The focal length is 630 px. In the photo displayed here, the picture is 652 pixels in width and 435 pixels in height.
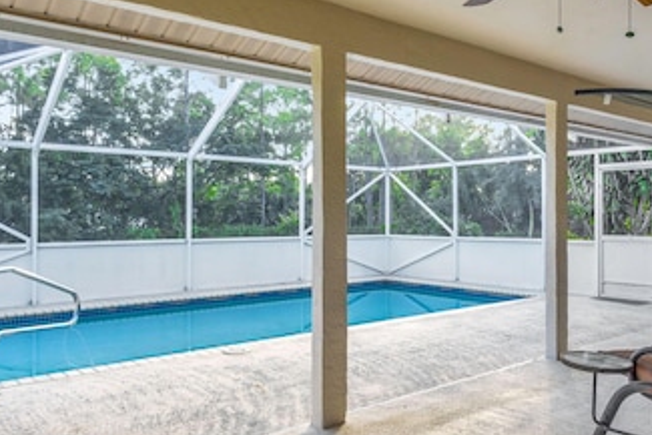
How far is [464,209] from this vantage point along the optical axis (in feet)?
36.7

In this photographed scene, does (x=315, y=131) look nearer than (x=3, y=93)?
Yes

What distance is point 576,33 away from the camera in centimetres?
396

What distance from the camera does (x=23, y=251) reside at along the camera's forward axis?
355 inches

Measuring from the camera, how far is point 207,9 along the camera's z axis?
3.12 m

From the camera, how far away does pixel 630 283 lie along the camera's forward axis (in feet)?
27.9

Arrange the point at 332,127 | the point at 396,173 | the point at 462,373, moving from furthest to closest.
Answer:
the point at 396,173 > the point at 462,373 > the point at 332,127

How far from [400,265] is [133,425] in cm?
882

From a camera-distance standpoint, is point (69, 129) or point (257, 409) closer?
point (257, 409)

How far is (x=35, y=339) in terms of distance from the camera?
26.9ft

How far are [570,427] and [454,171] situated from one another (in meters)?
8.14

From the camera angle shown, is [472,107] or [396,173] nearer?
[472,107]

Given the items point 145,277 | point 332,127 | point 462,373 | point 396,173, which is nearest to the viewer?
point 332,127

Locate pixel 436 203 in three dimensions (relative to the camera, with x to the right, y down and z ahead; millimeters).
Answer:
(2109, -264, 11604)

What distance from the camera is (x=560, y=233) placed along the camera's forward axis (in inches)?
198

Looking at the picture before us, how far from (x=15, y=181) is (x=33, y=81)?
138 centimetres

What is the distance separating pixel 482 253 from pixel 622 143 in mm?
3572

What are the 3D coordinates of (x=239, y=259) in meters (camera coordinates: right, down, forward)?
(-1.39, 0.70, 10.67)

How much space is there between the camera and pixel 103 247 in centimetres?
947

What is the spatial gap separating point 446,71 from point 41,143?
6.59 m

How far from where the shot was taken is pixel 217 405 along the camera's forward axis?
4.18 m

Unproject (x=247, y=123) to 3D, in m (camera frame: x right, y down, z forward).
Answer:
(-1.23, -1.54, 10.43)

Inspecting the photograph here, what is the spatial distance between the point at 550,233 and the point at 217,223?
21.5ft
